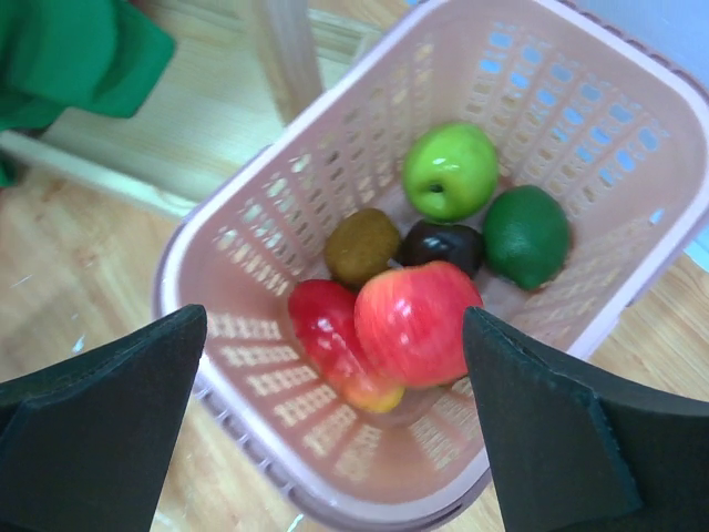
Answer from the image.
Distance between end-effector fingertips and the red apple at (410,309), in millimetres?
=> 114 millimetres
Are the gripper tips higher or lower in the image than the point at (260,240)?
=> lower
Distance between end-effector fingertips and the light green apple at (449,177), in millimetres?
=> 223 millimetres
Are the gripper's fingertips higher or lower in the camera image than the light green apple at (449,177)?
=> lower
